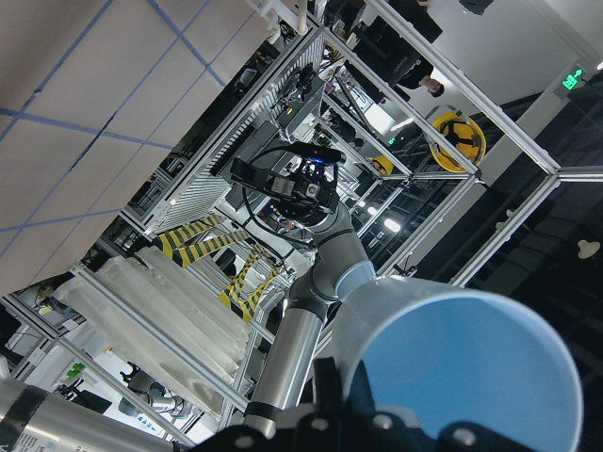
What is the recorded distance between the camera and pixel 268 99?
1.896 metres

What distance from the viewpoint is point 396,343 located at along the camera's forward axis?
0.208m

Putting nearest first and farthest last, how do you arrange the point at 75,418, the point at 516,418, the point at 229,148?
the point at 516,418, the point at 75,418, the point at 229,148

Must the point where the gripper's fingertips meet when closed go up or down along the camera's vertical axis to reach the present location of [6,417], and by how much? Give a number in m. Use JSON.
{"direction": "down", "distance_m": 0.125}

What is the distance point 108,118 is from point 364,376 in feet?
2.689

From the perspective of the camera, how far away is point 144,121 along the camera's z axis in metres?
0.969

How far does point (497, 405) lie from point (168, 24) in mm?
777

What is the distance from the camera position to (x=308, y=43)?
1.757 meters

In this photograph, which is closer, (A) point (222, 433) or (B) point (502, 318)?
(A) point (222, 433)

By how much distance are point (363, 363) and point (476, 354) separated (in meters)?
0.061

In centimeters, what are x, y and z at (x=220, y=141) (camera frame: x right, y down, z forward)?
(-34.6, -35.5, 180.0)

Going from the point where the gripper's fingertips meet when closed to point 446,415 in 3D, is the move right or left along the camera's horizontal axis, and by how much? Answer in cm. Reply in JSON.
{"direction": "right", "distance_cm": 4.7}

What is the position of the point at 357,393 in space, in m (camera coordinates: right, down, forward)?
(0.016, 0.049, 0.131)

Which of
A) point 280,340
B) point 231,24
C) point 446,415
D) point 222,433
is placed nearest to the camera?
point 222,433

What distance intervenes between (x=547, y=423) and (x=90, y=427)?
45.2 cm

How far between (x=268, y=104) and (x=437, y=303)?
188.1cm

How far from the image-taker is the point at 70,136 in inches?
29.38

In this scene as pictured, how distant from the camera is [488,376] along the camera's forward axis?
177 mm

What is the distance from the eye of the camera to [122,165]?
105.2 cm

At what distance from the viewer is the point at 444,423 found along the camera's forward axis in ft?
0.600

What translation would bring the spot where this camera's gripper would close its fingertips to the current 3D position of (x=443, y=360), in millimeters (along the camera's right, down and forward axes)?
(51, 3, 38)

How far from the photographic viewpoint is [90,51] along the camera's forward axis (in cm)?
62.2

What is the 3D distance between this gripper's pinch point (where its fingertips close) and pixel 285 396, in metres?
0.556

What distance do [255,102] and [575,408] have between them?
1.760m

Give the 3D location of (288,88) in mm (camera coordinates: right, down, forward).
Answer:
(-71, -651, 2046)

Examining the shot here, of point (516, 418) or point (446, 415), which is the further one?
point (446, 415)

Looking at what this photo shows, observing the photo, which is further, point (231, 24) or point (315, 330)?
point (231, 24)
